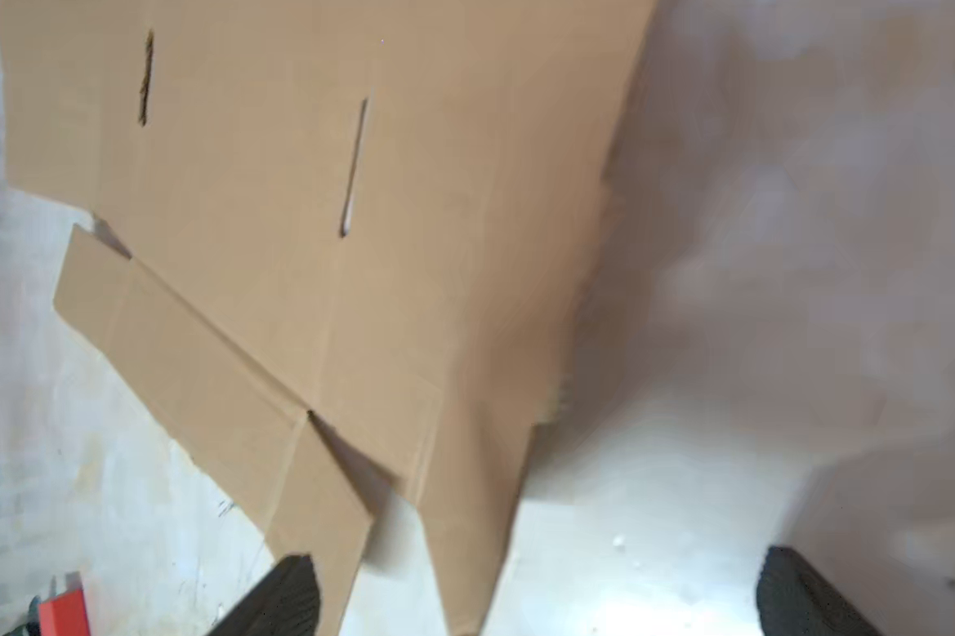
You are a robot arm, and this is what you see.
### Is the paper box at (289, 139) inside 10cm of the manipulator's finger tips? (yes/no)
no

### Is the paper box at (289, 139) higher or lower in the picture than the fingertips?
higher

